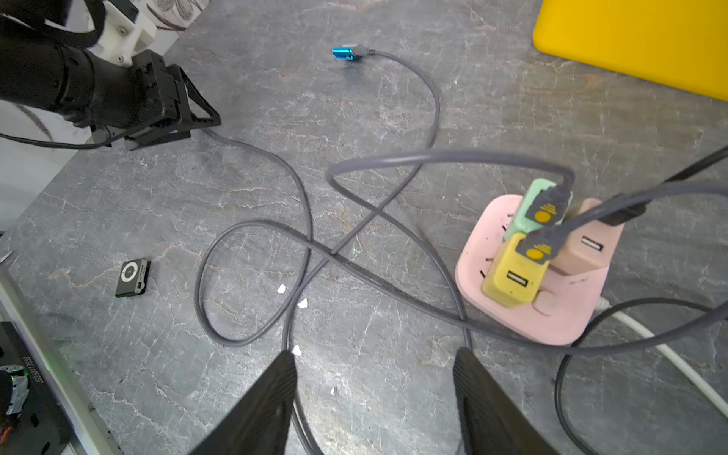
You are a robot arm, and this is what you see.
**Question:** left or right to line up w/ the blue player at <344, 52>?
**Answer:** I'm going with left.

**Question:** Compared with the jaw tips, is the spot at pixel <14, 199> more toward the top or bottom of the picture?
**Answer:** The spot at pixel <14, 199> is nearer the top of the picture than the jaw tips.

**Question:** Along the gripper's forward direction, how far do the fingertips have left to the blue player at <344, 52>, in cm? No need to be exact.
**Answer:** 34cm or so.

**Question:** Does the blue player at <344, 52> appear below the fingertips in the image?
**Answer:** No.

